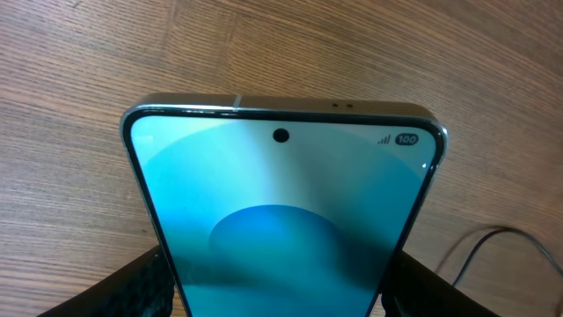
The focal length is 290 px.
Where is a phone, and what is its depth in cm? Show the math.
Position in the image: (284, 180)
Edge pixels: (146, 204), (417, 212)
Size in pixels = sqrt((417 - 146)**2 + (212 - 204)**2) = 271 px
Real size ~ 7.2 cm
Distance = focal length * real size / size in pixels = 290 * 7.2 / 271 = 7.7 cm
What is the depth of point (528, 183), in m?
0.291
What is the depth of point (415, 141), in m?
0.065
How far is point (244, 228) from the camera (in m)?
0.080
